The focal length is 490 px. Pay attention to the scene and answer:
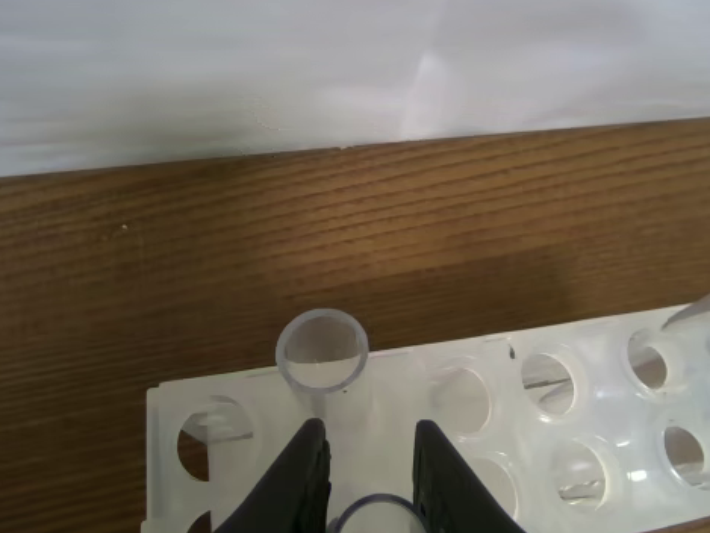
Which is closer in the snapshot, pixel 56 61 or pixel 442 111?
pixel 56 61

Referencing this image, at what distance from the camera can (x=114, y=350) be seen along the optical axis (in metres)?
0.213

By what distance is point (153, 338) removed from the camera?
0.712 ft

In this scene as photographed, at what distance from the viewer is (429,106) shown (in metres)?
0.258

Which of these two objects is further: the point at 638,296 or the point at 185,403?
the point at 638,296

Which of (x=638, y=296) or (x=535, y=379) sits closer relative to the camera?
(x=535, y=379)

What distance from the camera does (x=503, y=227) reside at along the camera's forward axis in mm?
259

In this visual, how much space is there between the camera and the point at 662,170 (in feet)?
0.947

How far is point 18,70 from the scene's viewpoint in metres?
0.199

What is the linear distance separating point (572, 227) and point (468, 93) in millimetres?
92

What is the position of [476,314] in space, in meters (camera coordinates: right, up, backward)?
(0.059, -0.023, -0.235)

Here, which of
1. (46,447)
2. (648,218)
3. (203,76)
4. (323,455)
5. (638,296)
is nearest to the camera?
(323,455)

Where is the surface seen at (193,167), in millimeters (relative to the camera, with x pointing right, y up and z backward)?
(-84, 52, -258)

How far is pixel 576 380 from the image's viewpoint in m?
0.129

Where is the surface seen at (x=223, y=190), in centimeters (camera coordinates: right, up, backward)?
(-6.7, 3.9, -25.4)

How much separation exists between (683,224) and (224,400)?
0.886ft

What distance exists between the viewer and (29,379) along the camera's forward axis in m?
0.204

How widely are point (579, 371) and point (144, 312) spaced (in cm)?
18.0

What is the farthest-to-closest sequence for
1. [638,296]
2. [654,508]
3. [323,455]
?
[638,296] → [654,508] → [323,455]

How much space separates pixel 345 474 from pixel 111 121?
0.650 feet

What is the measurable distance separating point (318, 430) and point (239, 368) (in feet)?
0.424

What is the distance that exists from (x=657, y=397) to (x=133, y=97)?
23.1 centimetres

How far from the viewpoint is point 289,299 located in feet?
0.756
